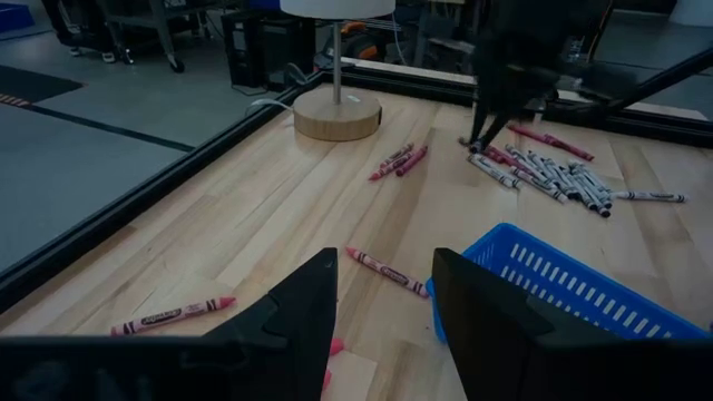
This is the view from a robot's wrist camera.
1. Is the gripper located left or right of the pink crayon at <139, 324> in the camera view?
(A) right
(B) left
(A)
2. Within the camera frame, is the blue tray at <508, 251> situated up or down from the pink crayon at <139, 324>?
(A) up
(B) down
(A)
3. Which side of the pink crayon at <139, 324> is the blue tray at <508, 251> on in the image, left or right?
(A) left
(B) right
(B)
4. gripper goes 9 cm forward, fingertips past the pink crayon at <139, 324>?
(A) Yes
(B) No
(B)
